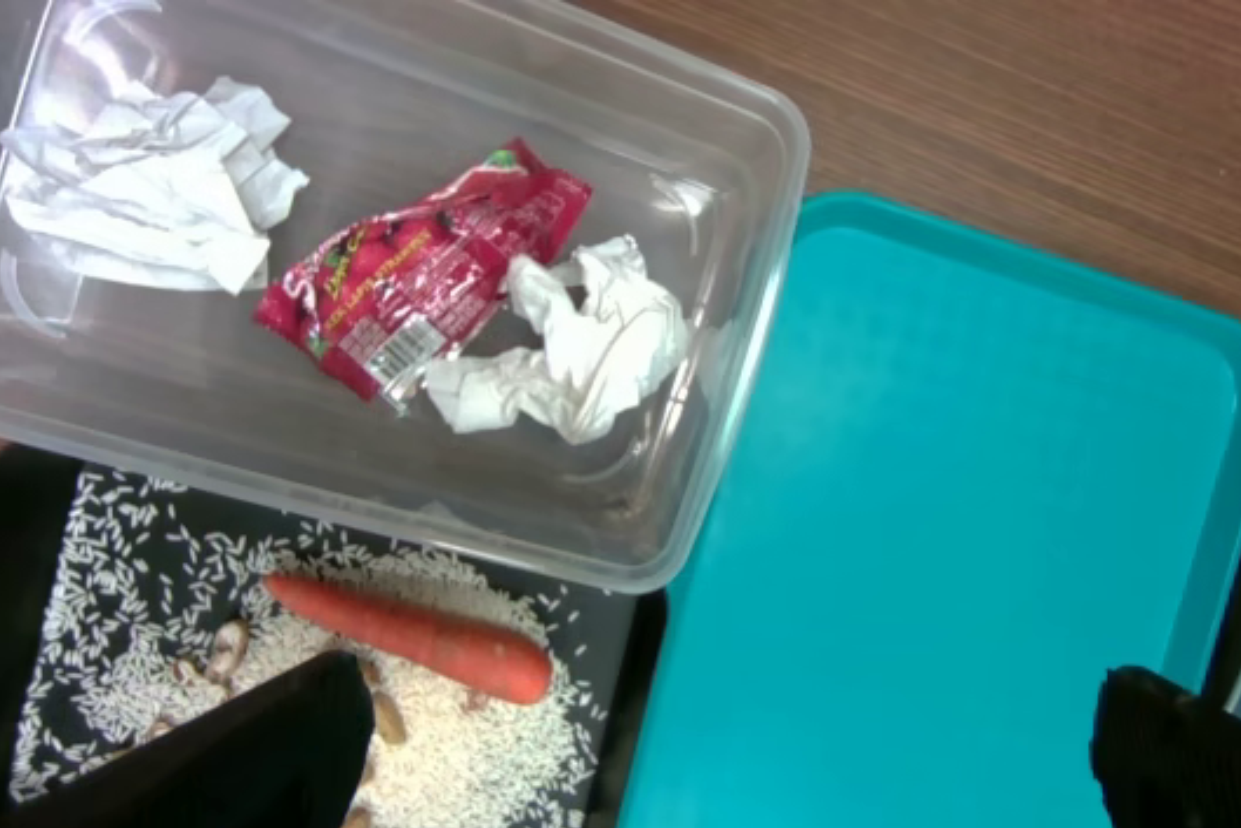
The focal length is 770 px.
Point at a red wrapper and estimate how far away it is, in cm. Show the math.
Location: (390, 296)
Edges: (317, 365), (534, 155)
Span in pixels = √((534 - 317)² + (365 - 155)²) = 302 px
Actual span ≈ 12.4 cm
Distance from the camera = focal length × actual span / span in pixels = 770 × 12.4 / 302 = 31.6 cm
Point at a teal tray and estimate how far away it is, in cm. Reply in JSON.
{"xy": [974, 528], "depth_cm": 40.1}
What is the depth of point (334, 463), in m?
0.331
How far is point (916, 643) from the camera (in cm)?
39.9
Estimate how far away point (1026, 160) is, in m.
0.394
